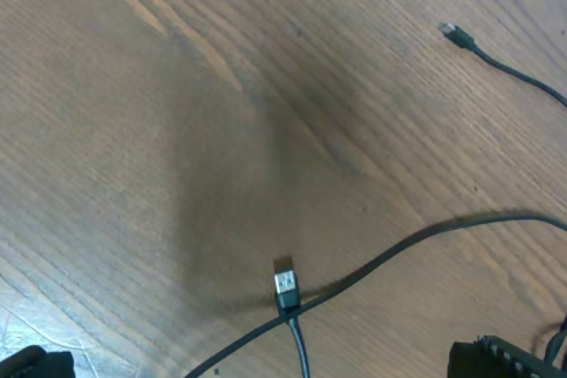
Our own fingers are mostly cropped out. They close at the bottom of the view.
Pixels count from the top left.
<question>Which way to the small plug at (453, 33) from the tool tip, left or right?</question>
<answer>Right.</answer>
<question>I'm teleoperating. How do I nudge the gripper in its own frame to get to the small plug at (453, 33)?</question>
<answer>Right: 154 millimetres, then up: 41 millimetres, then forward: 307 millimetres.</answer>
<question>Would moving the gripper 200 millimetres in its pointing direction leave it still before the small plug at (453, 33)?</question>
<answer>Yep.</answer>
